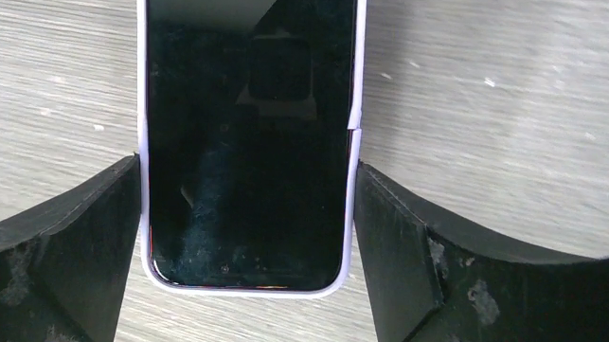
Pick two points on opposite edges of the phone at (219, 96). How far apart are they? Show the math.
True size ≈ 7.0 cm
Opposite edges: (138, 96), (361, 96)
Size in pixels = 361 - 138 = 223 px
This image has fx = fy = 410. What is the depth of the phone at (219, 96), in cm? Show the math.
Distance from the camera = focal length · true size / size in pixels = 410 · 7.0 / 223 = 12.9 cm
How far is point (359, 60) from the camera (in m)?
0.125
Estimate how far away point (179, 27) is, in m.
0.124
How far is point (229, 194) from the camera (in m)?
0.134
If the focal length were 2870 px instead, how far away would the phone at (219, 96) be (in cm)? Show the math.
Distance from the camera = focal length · true size / size in pixels = 2870 · 7.0 / 223 = 90.1 cm
